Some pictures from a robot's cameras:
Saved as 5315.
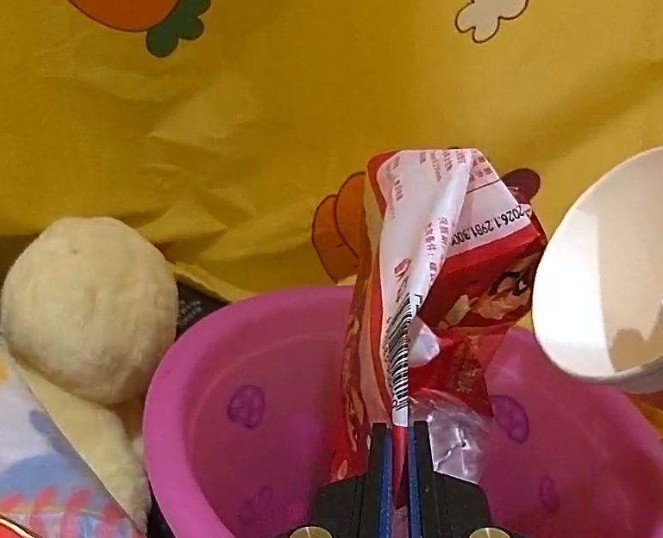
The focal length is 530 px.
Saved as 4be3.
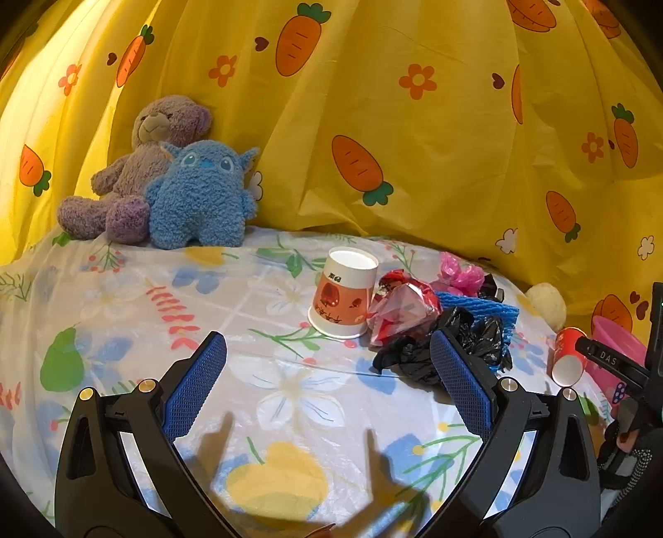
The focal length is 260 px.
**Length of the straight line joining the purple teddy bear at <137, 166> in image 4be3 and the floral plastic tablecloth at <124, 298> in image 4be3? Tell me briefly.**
It's about 12.8 inches.

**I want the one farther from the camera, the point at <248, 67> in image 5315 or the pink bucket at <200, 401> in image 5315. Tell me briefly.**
The point at <248, 67> in image 5315 is further.

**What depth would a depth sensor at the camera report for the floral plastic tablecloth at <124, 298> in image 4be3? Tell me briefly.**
It's 8.8 inches away.

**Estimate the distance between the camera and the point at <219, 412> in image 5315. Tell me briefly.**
Somewhere near 10.0 inches.

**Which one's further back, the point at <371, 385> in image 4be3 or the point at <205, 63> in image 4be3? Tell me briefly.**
It's the point at <205, 63> in image 4be3.

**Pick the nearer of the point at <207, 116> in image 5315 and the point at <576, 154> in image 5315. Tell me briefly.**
The nearer one is the point at <576, 154> in image 5315.

